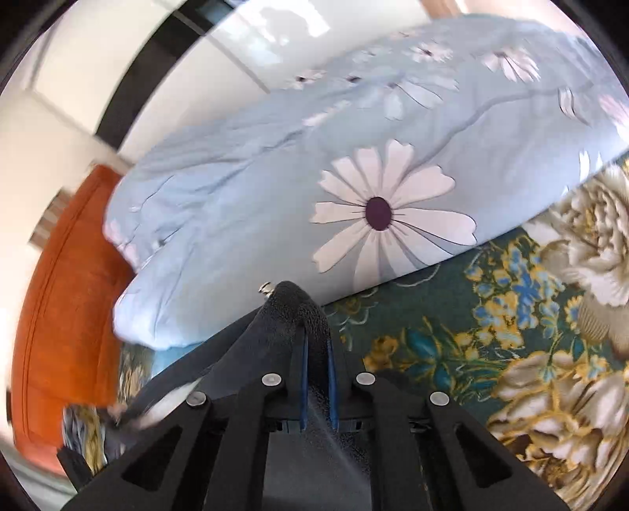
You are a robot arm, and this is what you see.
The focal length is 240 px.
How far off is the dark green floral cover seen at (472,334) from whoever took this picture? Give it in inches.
7.0 inches
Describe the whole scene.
A black gripper reaches over a bed with dark grey fabric between its fingers. A puffy pale blue cover with white daisies lies across the bed, over a dark green cloth printed with large cream flowers. A reddish-orange wooden panel stands on the left, and glossy white and black panels are in the background.
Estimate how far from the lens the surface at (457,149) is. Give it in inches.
8.0 inches
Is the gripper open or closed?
It is partly open, with its fingers on either side of some fabric.
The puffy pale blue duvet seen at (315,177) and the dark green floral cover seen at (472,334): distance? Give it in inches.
11.2 inches
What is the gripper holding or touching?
Dark grey fabric
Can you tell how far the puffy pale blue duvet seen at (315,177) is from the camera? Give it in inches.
13.1 inches
